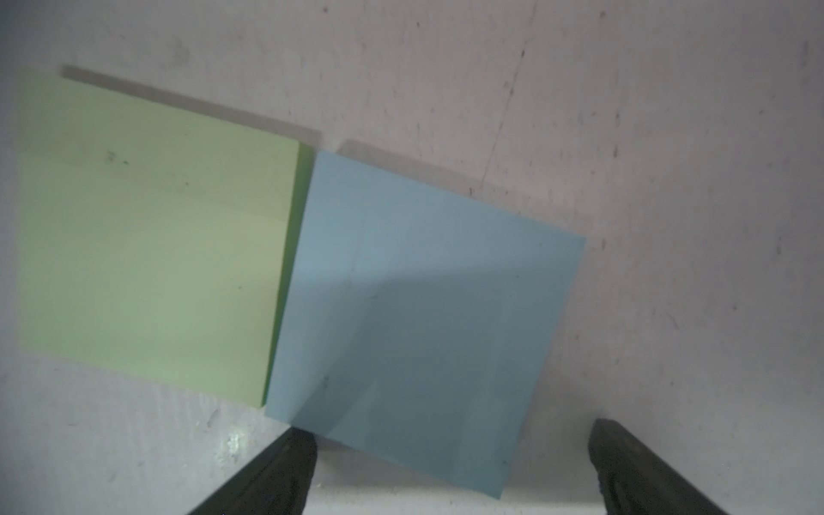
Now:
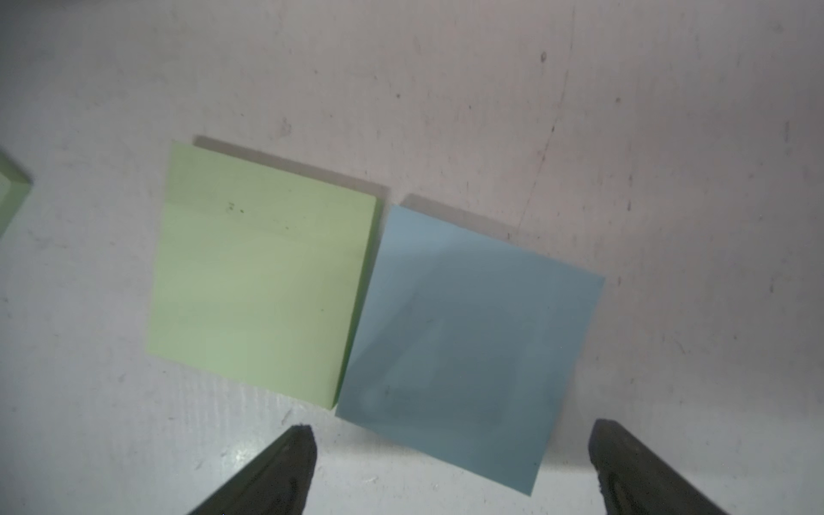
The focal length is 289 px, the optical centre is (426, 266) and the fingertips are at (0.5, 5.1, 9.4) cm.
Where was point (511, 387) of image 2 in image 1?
[475, 374]
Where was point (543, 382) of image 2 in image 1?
[514, 366]
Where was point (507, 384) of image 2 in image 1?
[471, 370]
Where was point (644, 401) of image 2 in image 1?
[631, 384]
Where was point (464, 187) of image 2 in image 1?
[414, 130]
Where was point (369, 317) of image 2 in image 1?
[300, 294]
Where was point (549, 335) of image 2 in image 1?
[519, 310]
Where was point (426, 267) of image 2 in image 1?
[367, 229]
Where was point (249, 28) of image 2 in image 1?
out of view
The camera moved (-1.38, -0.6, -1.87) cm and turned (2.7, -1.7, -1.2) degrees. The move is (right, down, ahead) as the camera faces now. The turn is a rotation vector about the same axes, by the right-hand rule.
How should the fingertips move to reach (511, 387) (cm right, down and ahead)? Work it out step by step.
In image 1: (475, 374)
Lens distortion: small
Corrected for the turn = (475, 374) rotated by (-2.7, 1.7, 1.2) degrees = (482, 392)
Parallax in x = 482 − 511 = -29 px
Pixels from centre = 482 − 426 = 56 px
Depth = (focal length × move right − pixels from centre × move ahead) ÷ parallax = (289 × (-1.38) − 56 × (-1.87)) ÷ (-29) = (-398.82 − (-104.72)) ÷ (-29) = -294.1 ÷ (-29) = 10.1 cm
Right of the camera ≈ 2.9 cm
Down from the camera ≈ 4.0 cm
From the fingertips = (right, down, depth) − fingertips = (2.9, 4.0, 10.1) − (0.5, 5.1, 9.4) = (2.4, -1.1, 0.7) cm
Between the fingers? maybe
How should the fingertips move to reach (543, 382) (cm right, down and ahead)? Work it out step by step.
In image 1: (514, 366)
Lens distortion: small
Corrected for the turn = (514, 366) rotated by (-2.7, 1.7, 1.2) degrees = (523, 385)
Parallax in x = 523 − 543 = -20 px
Pixels from centre = 523 − 426 = 97 px
Depth = (focal length × move right − pixels from centre × move ahead) ÷ parallax = (289 × (-1.38) − 97 × (-1.87)) ÷ (-20) = (-398.82 − (-181.39)) ÷ (-20) = -217.43 ÷ (-20) = 10.9 cm
Right of the camera ≈ 4.4 cm
Down from the camera ≈ 4.1 cm
From the fingertips = (right, down, depth) − fingertips = (4.4, 4.1, 10.9) − (0.5, 5.1, 9.4) = (3.9, -1.0, 1.5) cm
Between the fingers? no
